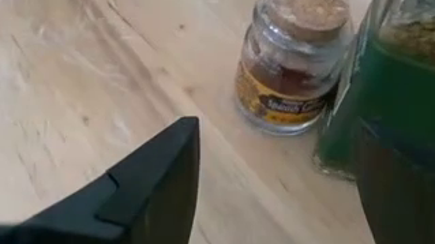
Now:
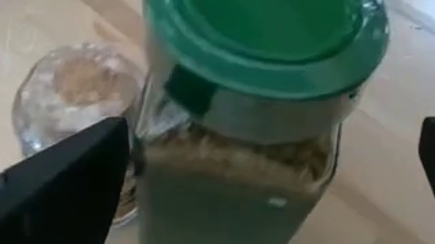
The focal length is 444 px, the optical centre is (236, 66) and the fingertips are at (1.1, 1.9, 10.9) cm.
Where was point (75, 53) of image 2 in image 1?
out of view
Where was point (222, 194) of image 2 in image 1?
out of view
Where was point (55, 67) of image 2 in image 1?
out of view
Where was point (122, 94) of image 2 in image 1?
[339, 13]
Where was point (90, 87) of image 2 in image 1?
[317, 4]
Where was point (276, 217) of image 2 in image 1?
out of view
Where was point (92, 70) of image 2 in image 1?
out of view
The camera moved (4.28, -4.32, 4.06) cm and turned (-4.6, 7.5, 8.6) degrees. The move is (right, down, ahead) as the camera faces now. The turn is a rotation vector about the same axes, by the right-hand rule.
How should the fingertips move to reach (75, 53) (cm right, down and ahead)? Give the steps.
In image 1: out of view, so can't triangulate
Depth ≈ 12.6 cm
Right of the camera = (x - centre x) × depth / focal length = (75 - 236) × 12.6 / 444 = -4.6 cm
Down from the camera = (y - centre y) × depth / focal length = (53 - 66) × 12.6 / 444 = -0.4 cm
Offset = (right, down, depth) - fingertips = (-4.6, -0.4, 12.6) - (1.1, 1.9, 10.9) = (-5.7, -2.3, 1.7) cm
Between the fingers? no
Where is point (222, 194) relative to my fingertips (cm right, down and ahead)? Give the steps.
In image 1: out of view, so can't triangulate
Depth ≈ 9.5 cm
Right of the camera = (x - centre x) × depth / focal length = (222 - 236) × 9.5 / 444 = -0.3 cm
Down from the camera = (y - centre y) × depth / focal length = (194 - 66) × 9.5 / 444 = 2.7 cm
Offset = (right, down, depth) - fingertips = (-0.3, 2.7, 9.5) - (1.1, 1.9, 10.9) = (-1.4, 0.8, -1.4) cm
Between the fingers? yes
